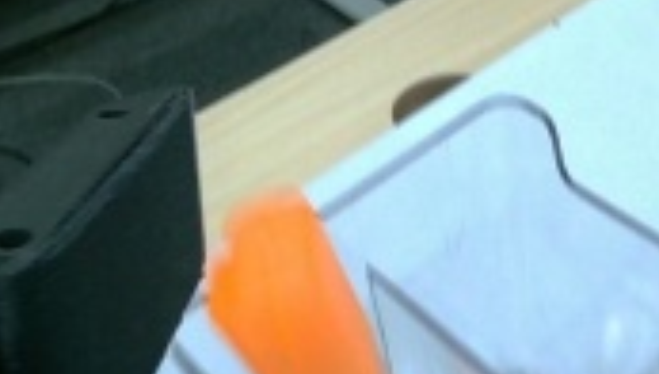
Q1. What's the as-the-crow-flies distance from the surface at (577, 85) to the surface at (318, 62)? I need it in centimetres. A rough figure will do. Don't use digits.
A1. fourteen centimetres

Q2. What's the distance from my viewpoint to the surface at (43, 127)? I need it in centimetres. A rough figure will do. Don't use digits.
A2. one hundred fifty-six centimetres

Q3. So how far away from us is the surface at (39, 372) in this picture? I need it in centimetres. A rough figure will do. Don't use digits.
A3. seven centimetres

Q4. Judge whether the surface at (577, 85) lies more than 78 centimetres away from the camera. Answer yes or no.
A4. no

